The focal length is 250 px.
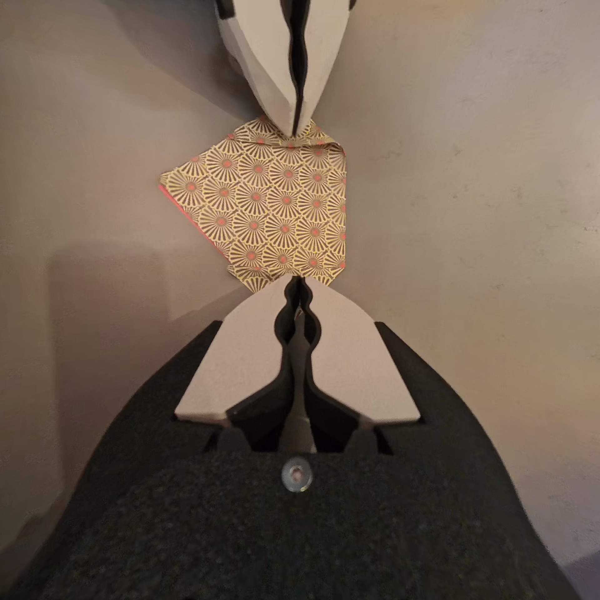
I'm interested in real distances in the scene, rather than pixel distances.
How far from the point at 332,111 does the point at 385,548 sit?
207mm

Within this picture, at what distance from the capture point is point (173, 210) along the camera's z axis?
5.44 inches

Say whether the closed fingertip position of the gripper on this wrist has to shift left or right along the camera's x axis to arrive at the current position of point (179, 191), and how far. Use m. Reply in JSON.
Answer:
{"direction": "left", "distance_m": 0.066}

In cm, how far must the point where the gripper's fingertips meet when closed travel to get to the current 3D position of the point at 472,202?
14.0

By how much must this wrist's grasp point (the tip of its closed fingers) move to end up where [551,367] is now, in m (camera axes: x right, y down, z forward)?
(0.172, 0.057, 0.029)

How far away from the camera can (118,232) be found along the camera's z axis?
13.1 cm

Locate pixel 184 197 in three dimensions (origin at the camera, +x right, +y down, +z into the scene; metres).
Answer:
(-0.064, -0.057, 0.140)

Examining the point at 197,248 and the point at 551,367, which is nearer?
the point at 197,248

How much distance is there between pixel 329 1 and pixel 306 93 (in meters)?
0.034

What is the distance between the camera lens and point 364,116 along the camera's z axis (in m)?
0.170

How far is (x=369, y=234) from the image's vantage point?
0.159 metres

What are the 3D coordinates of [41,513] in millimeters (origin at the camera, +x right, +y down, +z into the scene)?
(-113, 93, 110)

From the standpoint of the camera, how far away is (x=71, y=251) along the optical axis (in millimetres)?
126

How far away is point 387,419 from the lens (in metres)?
0.063

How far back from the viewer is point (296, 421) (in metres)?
0.136

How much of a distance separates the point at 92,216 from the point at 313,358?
0.137m

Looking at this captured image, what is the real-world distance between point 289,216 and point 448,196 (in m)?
0.114

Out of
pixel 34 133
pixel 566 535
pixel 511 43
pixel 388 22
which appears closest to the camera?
pixel 34 133

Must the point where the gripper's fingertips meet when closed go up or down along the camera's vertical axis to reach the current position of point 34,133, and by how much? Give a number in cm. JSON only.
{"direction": "up", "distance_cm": 7.5}

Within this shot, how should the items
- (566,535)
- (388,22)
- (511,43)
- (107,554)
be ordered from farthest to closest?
(511,43)
(388,22)
(566,535)
(107,554)

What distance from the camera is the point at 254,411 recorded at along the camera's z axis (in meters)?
0.066

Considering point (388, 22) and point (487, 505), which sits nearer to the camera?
point (487, 505)

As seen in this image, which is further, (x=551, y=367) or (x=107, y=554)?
(x=551, y=367)

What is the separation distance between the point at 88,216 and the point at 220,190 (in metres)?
0.068

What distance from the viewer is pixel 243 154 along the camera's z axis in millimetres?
150

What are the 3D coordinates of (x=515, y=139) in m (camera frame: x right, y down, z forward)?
(0.166, -0.123, 0.193)

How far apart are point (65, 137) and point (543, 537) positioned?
35.7 cm
